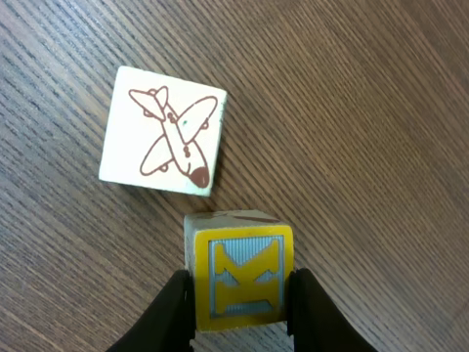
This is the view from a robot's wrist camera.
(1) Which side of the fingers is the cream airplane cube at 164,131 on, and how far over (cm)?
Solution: left: 2.0 centimeters
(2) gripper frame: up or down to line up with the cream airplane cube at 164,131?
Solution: up
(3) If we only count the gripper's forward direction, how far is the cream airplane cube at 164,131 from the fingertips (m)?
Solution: 0.010 meters
